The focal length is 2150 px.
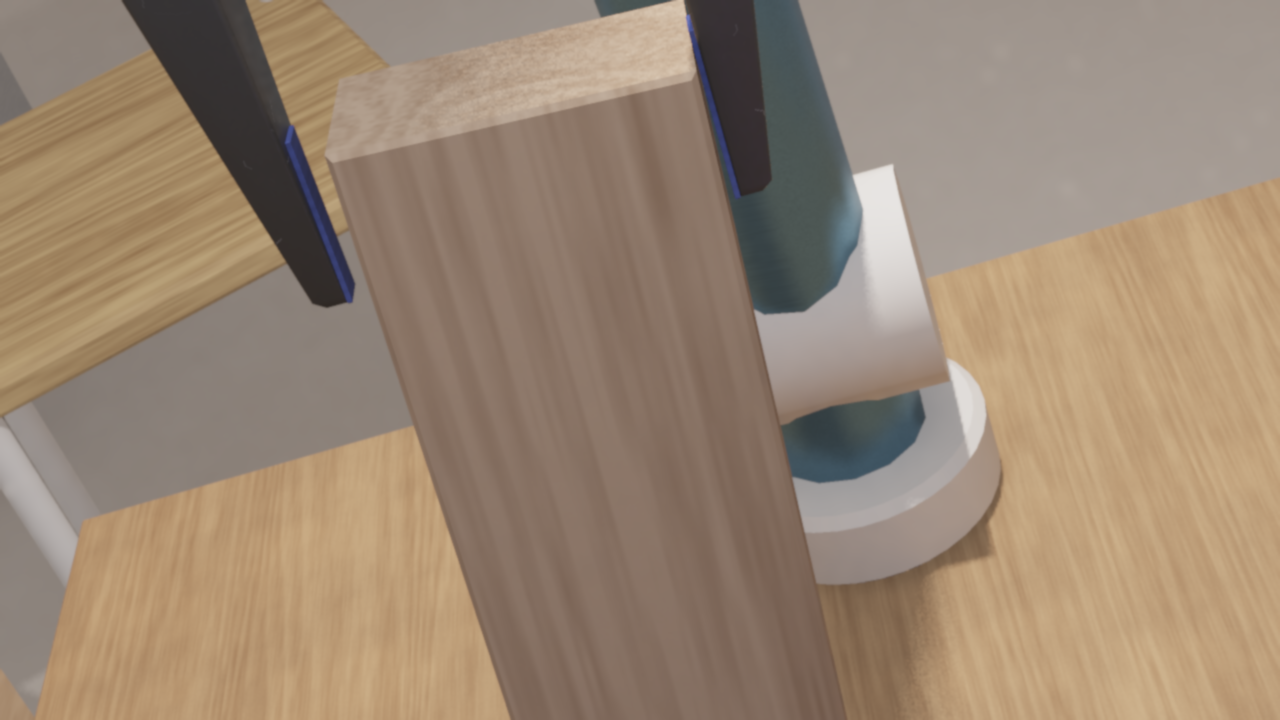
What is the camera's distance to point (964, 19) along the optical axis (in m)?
2.438

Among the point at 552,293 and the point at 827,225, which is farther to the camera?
the point at 827,225

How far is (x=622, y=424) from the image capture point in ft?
1.115

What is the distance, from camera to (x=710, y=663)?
14.34 inches

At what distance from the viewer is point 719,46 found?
320 mm

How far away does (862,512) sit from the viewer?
0.780 m

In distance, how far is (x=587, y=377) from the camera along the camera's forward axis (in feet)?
1.100

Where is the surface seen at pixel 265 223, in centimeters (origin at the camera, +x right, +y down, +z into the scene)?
(-5.8, -2.1, 33.2)

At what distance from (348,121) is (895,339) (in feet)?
1.451

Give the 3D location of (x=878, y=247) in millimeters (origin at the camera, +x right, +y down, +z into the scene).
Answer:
(82, -39, 742)

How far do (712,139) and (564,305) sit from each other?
0.034 meters

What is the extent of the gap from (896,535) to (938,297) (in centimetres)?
17.1

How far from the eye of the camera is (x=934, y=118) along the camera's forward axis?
90.41 inches

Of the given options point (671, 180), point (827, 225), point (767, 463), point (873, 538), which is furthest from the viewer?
point (873, 538)

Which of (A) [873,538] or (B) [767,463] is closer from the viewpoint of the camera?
(B) [767,463]

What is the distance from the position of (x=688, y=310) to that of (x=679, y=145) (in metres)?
0.028

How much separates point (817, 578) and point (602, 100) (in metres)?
0.508

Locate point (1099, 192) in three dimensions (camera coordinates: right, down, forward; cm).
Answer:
(44.9, -16.4, 210.1)

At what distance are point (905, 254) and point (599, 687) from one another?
398 mm

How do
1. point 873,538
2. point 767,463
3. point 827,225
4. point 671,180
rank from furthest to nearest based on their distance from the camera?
point 873,538, point 827,225, point 767,463, point 671,180

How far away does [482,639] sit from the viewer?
2.766ft

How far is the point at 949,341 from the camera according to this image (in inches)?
35.37

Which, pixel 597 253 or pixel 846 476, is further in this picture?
pixel 846 476
